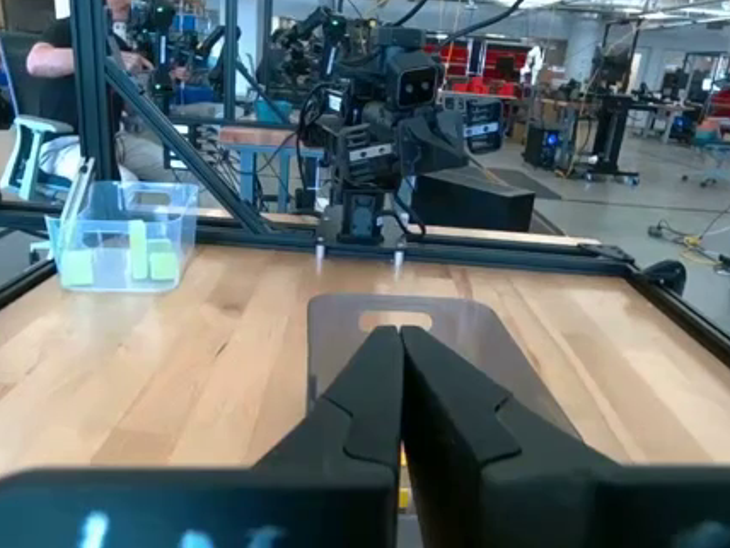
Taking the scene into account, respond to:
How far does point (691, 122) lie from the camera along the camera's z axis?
469.5 cm

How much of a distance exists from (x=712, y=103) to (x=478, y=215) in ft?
11.033

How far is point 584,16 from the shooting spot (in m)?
4.526

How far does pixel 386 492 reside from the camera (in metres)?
0.035

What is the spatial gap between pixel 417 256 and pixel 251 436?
1.414 ft

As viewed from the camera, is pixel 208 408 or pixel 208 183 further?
pixel 208 183

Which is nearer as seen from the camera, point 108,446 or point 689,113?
point 108,446

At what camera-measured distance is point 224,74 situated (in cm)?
220.4

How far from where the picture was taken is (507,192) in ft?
8.341

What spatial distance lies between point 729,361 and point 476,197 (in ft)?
6.422

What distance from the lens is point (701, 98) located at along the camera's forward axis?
4602 millimetres

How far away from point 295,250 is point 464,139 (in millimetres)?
283

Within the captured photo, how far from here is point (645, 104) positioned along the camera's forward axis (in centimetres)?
460.2

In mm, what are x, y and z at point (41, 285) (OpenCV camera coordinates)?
(-354, 13, 590)

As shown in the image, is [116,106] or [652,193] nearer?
[116,106]

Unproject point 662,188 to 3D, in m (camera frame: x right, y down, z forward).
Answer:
(2.537, -0.731, 4.737)

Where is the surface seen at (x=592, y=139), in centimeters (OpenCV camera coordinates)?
(194.6, -115.8, 474.5)

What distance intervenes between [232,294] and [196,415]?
0.225 m

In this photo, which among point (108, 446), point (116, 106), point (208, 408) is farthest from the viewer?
point (116, 106)

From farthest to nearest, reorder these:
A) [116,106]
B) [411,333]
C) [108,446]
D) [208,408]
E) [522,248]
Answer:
[522,248] > [116,106] > [208,408] > [108,446] > [411,333]

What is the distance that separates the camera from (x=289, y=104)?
210.3 centimetres

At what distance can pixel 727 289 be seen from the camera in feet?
10.819

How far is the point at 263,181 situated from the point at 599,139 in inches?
143.02
